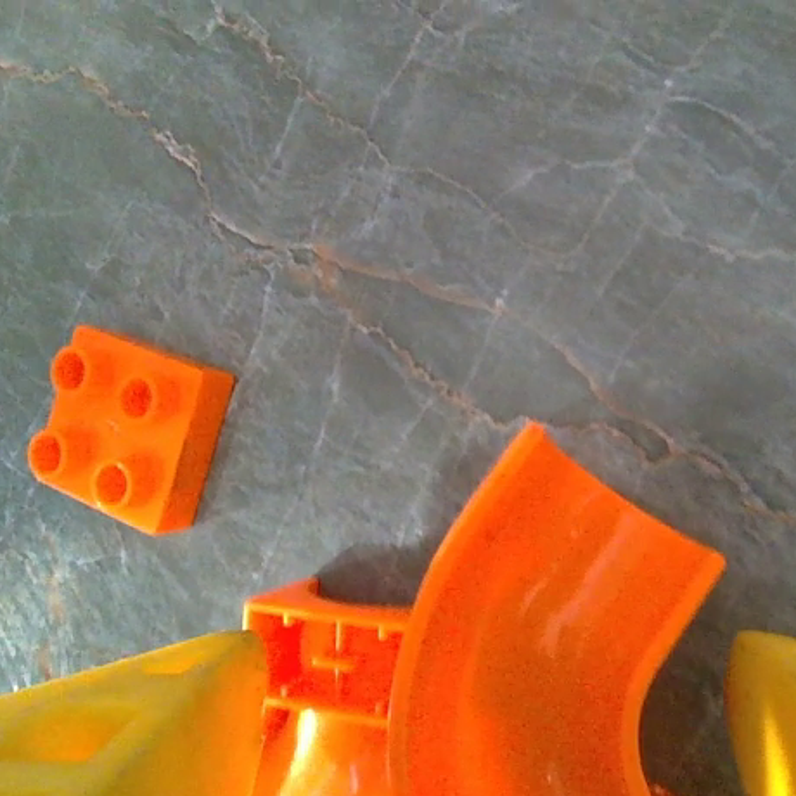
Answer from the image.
Prompt: In standard image coordinates, where y grows downward, which of the square orange brick at (125, 424) or the curved orange lego at (540, 641) has the larger y value?
Response: the curved orange lego

Prompt: If someone accidentally deleted half the image and the square orange brick at (125, 424) survived, which half went, left or right?
Response: right

Prompt: If this photo were mirrored horizontally, which would appear on the right, the square orange brick at (125, 424) or the curved orange lego at (540, 641)?
Response: the square orange brick

Prompt: If this photo were flipped upside down, would the curved orange lego at (540, 641) appear below the square orange brick at (125, 424)?
Response: no

